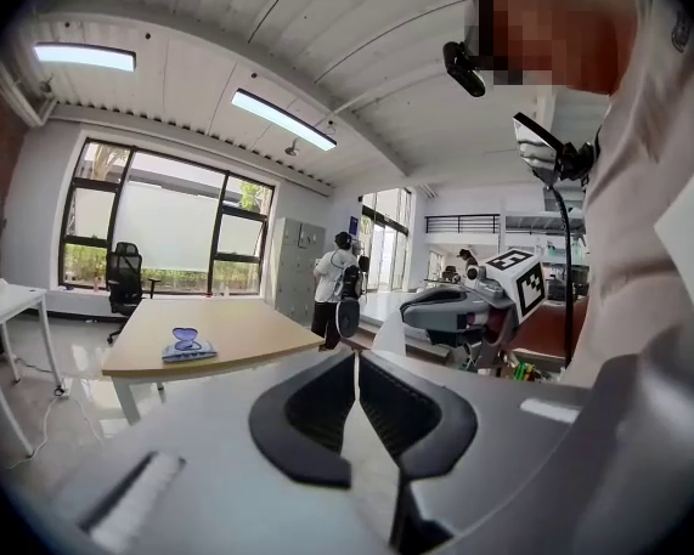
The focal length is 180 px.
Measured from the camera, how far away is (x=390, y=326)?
22.0 centimetres

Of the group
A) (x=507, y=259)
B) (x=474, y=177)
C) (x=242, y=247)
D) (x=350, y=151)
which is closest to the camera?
(x=507, y=259)

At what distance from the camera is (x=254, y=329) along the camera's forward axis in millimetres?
1057

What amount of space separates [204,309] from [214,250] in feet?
7.46

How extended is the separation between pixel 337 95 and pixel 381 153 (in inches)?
38.67

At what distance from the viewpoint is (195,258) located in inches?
107.87

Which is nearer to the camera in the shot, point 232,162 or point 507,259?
point 507,259

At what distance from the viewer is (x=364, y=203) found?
5246 millimetres

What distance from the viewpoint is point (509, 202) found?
4901mm

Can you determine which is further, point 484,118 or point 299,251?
point 299,251

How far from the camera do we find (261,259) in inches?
140.49

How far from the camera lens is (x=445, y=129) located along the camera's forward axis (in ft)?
5.43

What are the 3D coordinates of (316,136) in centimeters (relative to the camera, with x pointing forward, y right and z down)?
(172.2, -36.4, -159.3)

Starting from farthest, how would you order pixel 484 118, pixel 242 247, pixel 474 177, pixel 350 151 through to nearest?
1. pixel 242 247
2. pixel 350 151
3. pixel 474 177
4. pixel 484 118

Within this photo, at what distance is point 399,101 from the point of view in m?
1.39

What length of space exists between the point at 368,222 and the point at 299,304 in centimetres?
338.7

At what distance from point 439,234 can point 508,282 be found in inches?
272.95

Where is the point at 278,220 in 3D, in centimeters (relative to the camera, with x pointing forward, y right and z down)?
(320.8, -127.9, -105.1)

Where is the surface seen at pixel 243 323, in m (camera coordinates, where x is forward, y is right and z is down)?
(1.107, -0.672, 0.309)

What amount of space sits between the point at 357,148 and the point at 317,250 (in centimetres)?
204.4

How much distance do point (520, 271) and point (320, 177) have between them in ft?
13.86

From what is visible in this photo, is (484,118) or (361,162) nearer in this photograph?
(484,118)

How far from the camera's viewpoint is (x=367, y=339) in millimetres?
2933
